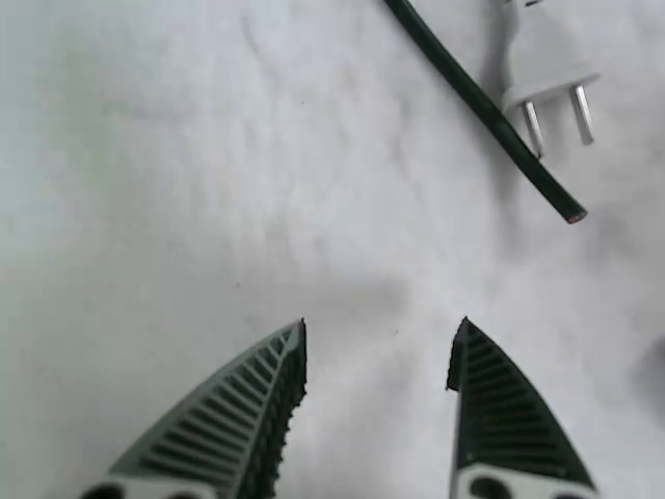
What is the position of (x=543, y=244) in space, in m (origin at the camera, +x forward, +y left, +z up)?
(0.132, -0.059, 0.002)

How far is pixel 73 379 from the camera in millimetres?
166

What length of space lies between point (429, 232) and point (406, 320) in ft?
0.09

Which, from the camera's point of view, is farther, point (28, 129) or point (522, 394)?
point (28, 129)

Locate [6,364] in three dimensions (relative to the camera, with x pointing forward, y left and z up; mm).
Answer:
(171, 119, -41)

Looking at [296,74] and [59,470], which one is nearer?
[296,74]

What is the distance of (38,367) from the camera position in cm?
16.8

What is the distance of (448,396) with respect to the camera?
142 millimetres

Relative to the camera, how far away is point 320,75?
0.450 feet

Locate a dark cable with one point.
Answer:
[478,104]

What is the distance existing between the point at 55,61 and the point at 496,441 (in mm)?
166

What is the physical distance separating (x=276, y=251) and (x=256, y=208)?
0.01 metres

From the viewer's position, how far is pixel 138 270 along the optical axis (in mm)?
156

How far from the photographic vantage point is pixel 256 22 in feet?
0.45

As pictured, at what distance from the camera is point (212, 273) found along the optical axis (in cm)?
15.1

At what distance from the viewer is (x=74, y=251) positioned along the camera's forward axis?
0.16 meters

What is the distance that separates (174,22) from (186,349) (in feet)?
0.34

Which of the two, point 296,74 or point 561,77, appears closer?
point 561,77
